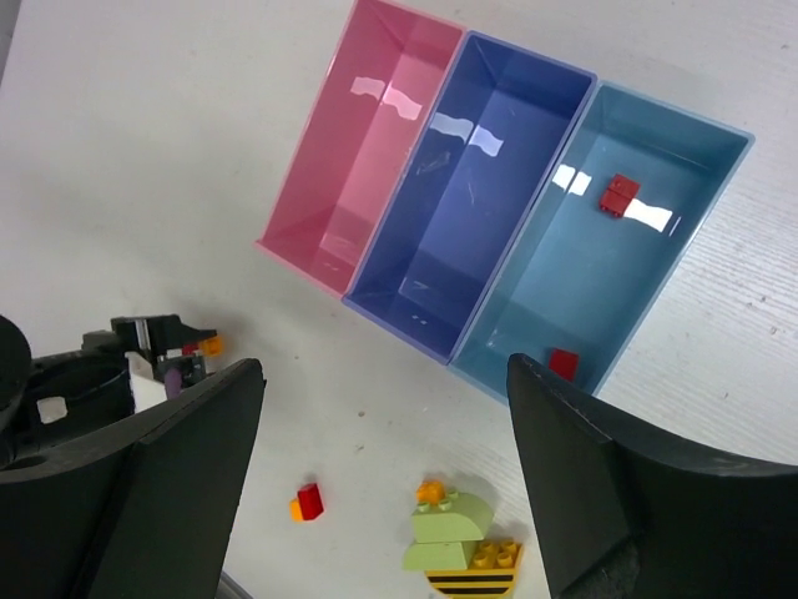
<question>If the red lego seen at (308, 496) were slid right in the camera's view with the gripper held still, would the two get closer?
a: no
b: yes</question>
<answer>b</answer>
<question>Would you agree or disagree with calling it a mistake to say the red lego seen at (308, 496) is right of the gripper from the camera's view?
a: agree
b: disagree</question>
<answer>a</answer>
